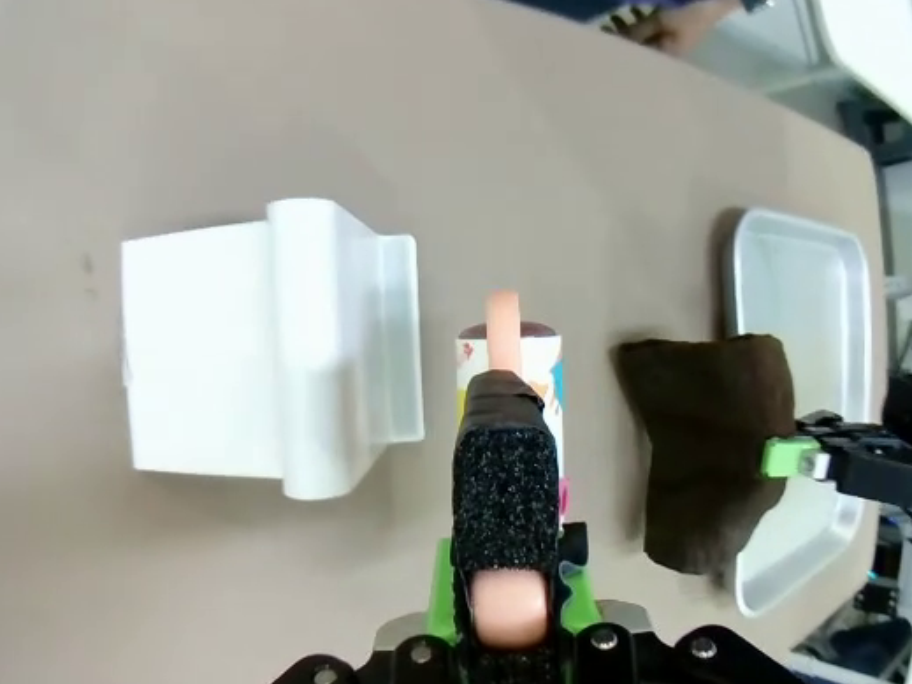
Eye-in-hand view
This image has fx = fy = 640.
Which direction of camera yaw, right or left, would take the white stand located at [271, 329] farther from the middle of the image?
Right
Is the cloth located at [709, 400] lost if only the right half of the frame is kept?
No
Were the photo reflected across its horizontal midline, where would the metal tray located at [795, 271] end up, right or left?
Right
